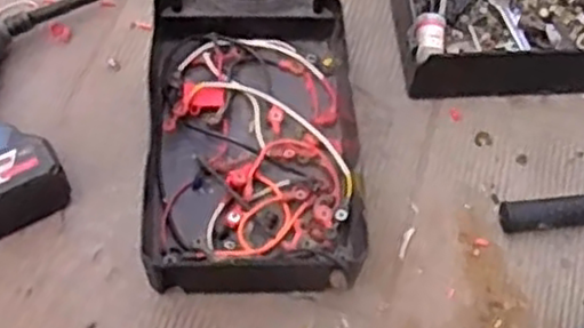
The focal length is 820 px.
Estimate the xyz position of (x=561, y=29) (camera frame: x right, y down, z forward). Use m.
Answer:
(0.321, -0.161, 0.971)

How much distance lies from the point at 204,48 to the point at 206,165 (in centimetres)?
14.4

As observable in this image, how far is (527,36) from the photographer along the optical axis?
0.970m

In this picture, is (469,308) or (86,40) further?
(86,40)

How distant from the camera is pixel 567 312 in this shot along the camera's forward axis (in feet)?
2.707

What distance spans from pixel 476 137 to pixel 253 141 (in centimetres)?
25.0

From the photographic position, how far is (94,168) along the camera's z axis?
2.862 ft

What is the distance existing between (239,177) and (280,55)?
178 millimetres

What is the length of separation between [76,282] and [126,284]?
0.162 feet

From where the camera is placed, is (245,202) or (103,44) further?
(103,44)

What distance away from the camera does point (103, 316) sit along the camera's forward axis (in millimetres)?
791

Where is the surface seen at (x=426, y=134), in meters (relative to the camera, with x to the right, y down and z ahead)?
(0.151, -0.033, 0.917)

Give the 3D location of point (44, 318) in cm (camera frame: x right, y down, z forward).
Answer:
(-23.7, 14.8, 78.9)

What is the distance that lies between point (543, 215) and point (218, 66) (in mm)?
388

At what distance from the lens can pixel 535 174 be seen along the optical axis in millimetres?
901

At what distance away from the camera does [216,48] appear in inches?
36.68

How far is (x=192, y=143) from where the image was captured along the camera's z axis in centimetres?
89.3

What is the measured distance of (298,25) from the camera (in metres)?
0.959

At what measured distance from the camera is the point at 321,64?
95.3 cm

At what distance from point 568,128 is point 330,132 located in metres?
0.273

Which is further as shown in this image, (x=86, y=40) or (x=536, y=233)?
(x=86, y=40)
